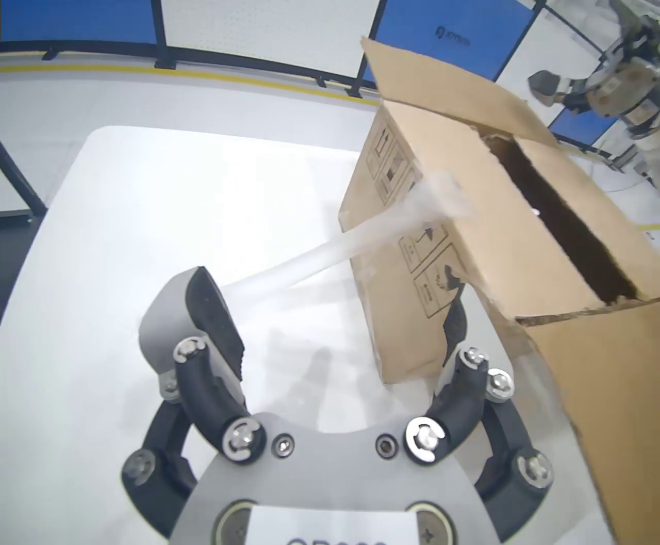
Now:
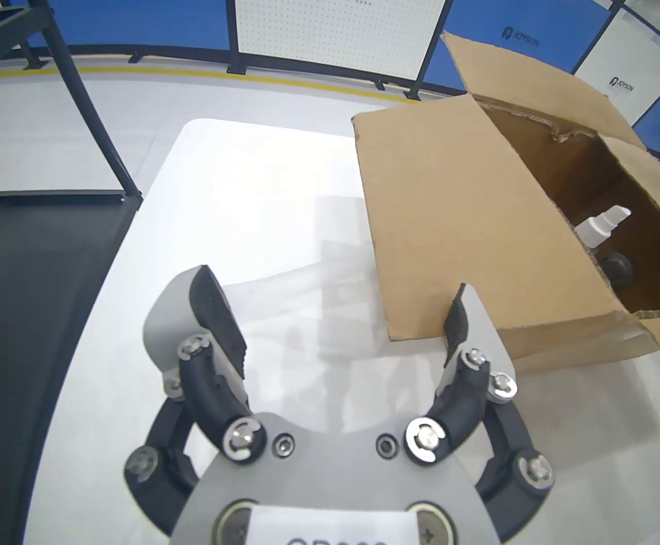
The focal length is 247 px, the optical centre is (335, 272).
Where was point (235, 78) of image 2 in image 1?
[165, 73]
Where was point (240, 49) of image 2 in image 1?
[168, 43]
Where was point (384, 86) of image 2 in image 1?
[326, 83]
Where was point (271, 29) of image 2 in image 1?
[202, 22]
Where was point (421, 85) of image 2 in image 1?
[361, 82]
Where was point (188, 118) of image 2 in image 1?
[112, 118]
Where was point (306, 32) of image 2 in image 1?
[240, 26]
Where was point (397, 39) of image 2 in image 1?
[334, 36]
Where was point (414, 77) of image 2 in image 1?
[355, 75]
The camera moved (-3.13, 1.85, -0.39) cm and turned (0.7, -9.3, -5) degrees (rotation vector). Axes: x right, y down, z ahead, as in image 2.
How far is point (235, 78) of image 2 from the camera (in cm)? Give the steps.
Same point in image 1: (165, 73)
Lens distortion: too large to triangulate
Estimated depth ≈ 178.5 cm
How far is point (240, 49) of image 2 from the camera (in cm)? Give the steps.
Same point in image 1: (168, 43)
Lens distortion: too large to triangulate
Estimated depth ≈ 175.3 cm
